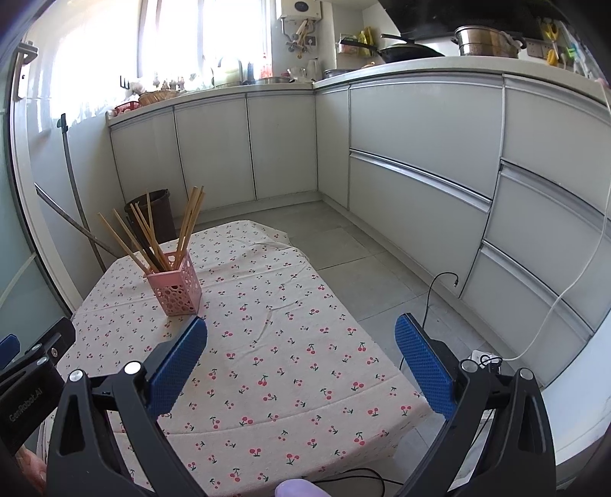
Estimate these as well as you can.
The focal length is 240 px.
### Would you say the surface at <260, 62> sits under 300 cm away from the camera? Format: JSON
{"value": true}

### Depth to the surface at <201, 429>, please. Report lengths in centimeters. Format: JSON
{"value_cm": 21.8}

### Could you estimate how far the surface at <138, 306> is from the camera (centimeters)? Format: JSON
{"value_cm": 41.0}

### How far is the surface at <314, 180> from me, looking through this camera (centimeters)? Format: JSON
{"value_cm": 146.7}

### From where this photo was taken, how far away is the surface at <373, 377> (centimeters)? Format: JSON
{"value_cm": 28.0}

